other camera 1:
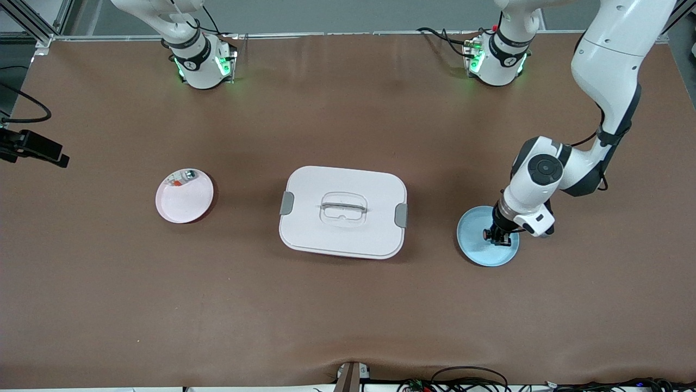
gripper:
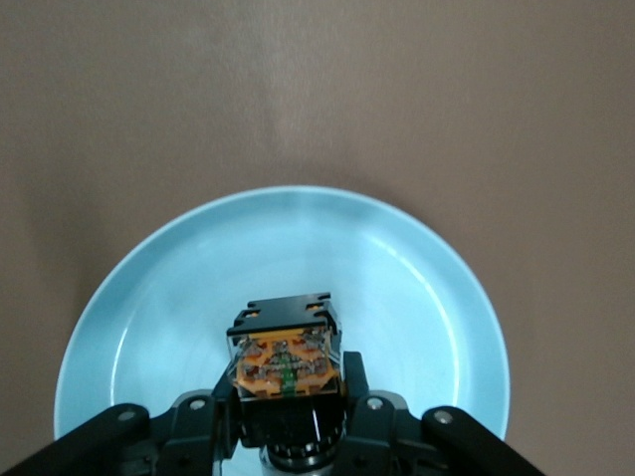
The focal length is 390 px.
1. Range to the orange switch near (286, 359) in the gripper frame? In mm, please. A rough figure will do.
131
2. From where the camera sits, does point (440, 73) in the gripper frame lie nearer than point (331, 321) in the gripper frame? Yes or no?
No
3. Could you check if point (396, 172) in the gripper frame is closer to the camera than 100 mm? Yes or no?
No
